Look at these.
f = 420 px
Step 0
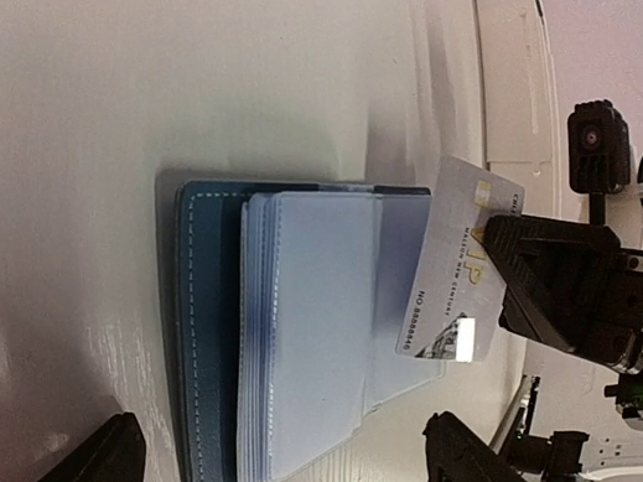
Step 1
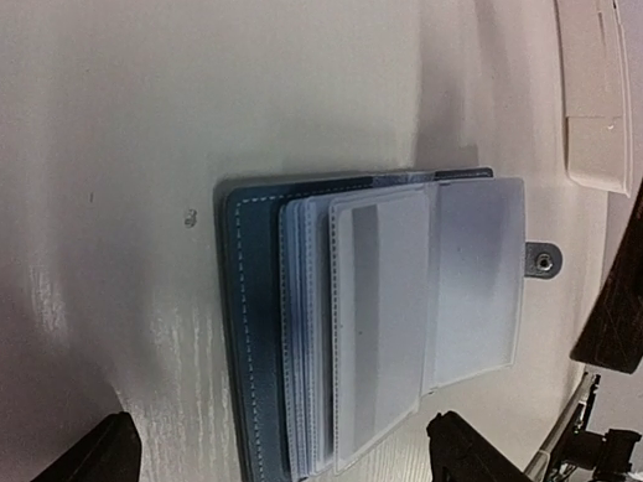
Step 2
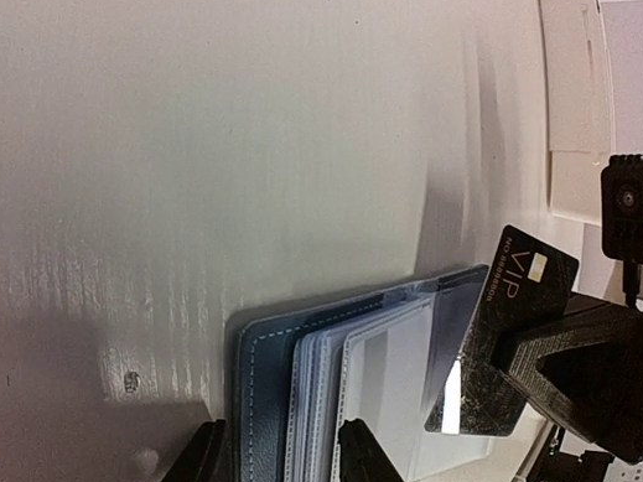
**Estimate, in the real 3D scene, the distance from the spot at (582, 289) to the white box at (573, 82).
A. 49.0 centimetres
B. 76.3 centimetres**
A.

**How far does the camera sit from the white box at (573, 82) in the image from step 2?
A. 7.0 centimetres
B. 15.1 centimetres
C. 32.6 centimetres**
C.

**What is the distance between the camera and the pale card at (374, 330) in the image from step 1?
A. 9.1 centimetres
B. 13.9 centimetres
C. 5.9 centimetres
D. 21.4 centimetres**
B.

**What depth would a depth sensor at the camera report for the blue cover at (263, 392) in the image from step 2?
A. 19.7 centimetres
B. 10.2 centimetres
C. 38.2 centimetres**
B.

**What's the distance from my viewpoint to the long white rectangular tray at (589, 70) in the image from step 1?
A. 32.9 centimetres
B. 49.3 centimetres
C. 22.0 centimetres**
A.

